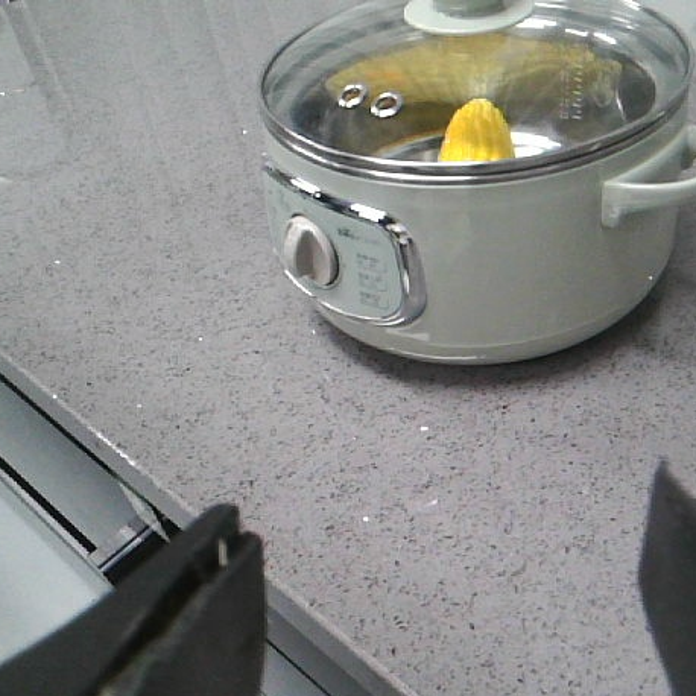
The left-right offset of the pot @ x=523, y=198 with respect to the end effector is 4 cm to the right.
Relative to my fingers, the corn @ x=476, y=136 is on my right.
